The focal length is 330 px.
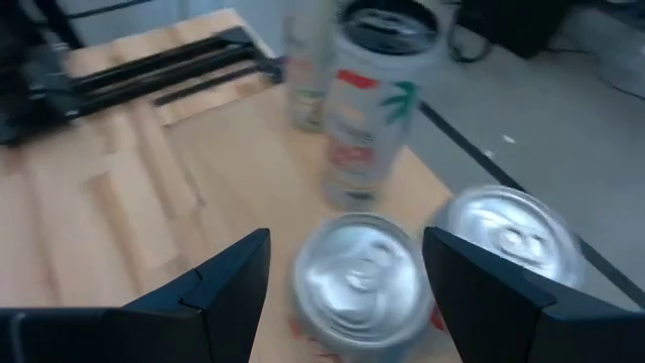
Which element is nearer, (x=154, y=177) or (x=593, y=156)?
(x=154, y=177)

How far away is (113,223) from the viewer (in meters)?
0.428

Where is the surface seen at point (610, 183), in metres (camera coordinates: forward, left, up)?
(1.570, -1.403, 0.003)

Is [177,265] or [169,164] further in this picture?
[169,164]

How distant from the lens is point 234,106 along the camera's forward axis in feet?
1.152

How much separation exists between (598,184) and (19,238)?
206.9 centimetres

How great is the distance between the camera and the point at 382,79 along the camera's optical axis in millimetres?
167

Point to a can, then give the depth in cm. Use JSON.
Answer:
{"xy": [364, 274], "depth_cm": 13.3}

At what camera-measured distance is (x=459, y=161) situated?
5.233 ft

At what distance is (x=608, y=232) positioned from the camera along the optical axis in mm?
1419

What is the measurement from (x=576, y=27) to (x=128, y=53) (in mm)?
2871

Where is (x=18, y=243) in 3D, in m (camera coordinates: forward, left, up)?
(0.407, 0.377, -0.075)

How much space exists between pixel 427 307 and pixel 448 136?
170.4 centimetres

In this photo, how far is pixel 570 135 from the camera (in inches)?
68.11

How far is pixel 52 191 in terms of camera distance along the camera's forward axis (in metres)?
0.450

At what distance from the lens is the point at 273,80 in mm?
567

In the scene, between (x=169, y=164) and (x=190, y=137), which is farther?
(x=169, y=164)

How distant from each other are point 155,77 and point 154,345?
0.620 metres
